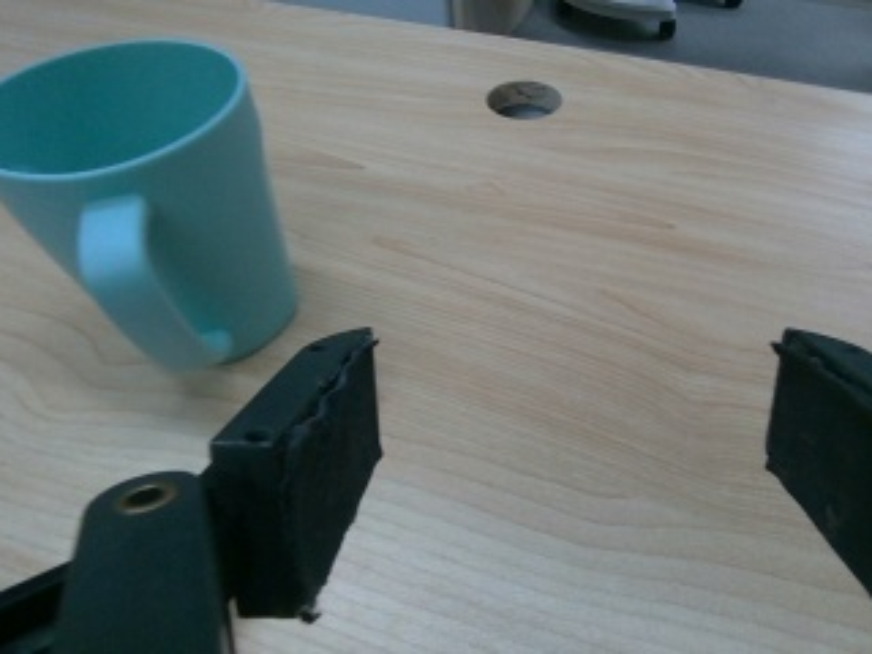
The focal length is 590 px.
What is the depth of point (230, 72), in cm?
21.2
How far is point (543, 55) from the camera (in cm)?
42.5
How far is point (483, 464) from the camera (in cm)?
21.9
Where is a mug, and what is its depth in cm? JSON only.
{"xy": [137, 192], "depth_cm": 17.3}
